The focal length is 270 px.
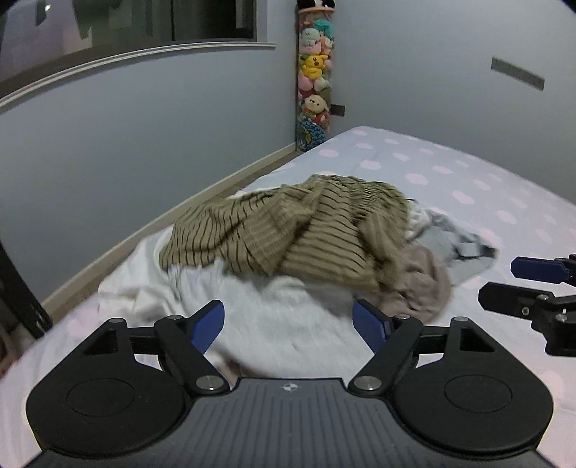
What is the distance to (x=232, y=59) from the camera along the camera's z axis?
1.255m

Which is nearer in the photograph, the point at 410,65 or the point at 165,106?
the point at 165,106

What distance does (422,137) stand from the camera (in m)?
1.638

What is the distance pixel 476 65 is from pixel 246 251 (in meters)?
1.880

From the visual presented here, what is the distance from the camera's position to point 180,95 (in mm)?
1094

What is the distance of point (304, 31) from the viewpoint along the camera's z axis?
1.531 metres

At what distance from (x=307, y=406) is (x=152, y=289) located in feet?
1.152

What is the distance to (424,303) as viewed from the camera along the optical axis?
353 mm

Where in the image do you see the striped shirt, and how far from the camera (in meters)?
(288, 230), 0.332 meters

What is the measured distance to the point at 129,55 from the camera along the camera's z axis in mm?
763

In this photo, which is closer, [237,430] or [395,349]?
[237,430]

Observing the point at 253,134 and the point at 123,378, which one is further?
the point at 253,134

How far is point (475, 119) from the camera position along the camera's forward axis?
1.322m

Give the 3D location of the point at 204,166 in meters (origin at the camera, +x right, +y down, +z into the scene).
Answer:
(-0.494, -0.411, 1.415)

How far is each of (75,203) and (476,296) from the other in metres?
1.328

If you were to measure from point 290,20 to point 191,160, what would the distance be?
1340 mm

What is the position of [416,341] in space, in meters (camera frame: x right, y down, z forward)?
(0.044, 0.036, 0.079)

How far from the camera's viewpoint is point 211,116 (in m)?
1.315
